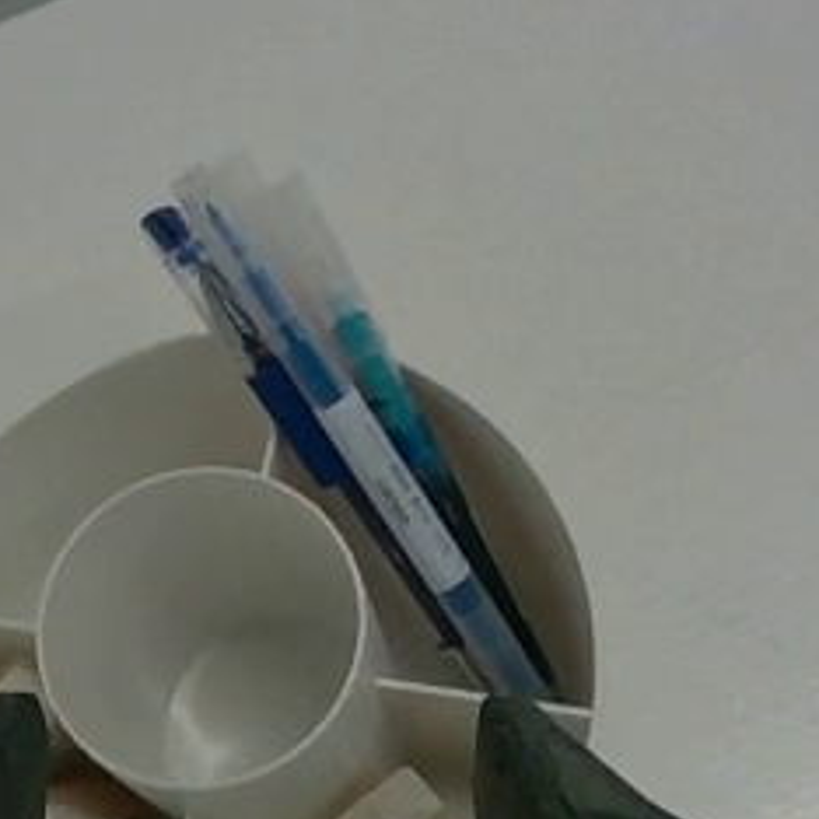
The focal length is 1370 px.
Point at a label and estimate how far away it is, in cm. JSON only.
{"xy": [348, 421], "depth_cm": 27.3}
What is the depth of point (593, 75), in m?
0.415
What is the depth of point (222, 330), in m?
0.273
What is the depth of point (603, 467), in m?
0.371
